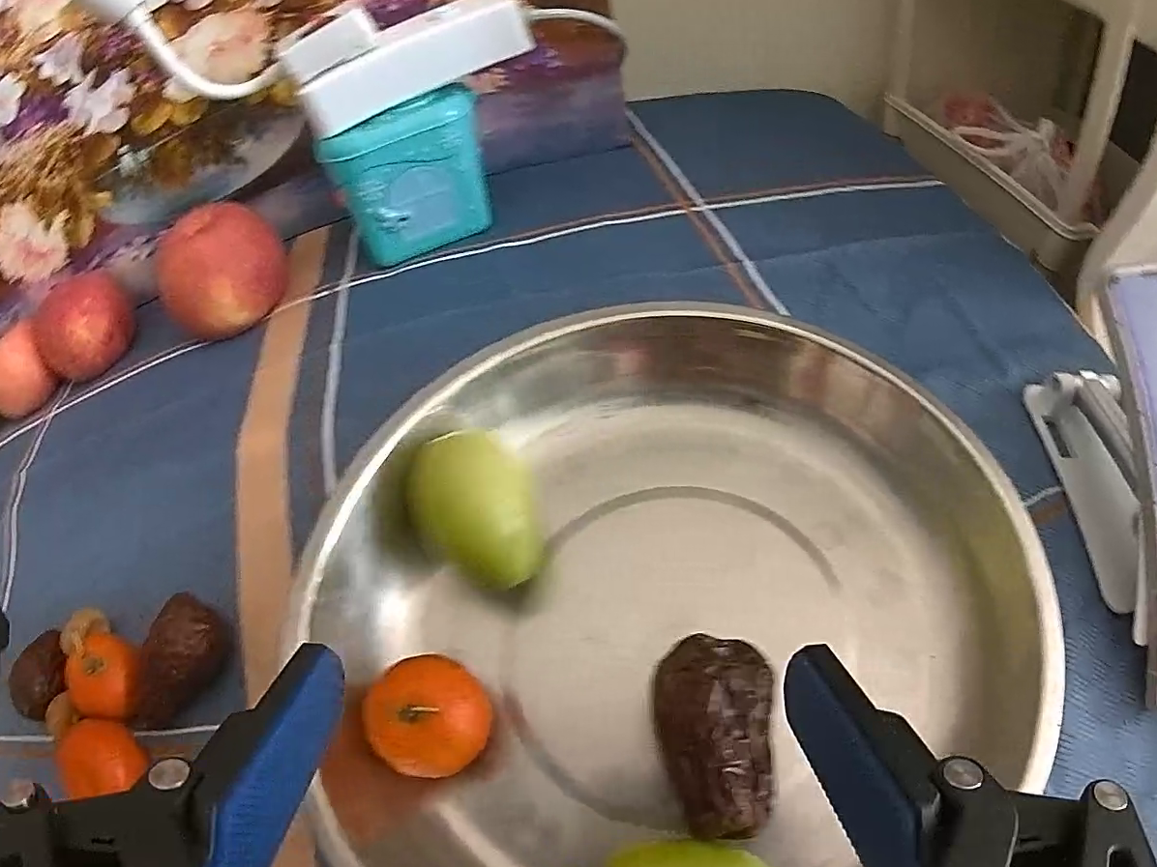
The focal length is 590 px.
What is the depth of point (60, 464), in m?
0.254
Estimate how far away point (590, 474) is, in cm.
20.6
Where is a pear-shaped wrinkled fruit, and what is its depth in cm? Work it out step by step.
Location: (468, 489)
Opposite edges: (459, 432), (487, 586)
Span in the image = √((487 - 459)² + (586 - 432)²) = 157 px
Real span ≈ 4.7 cm
Depth = focal length · real span / span in the image = 590 · 4.7 / 157 = 17.7 cm
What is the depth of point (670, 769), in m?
0.133
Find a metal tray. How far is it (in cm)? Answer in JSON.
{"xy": [737, 472], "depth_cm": 19.9}
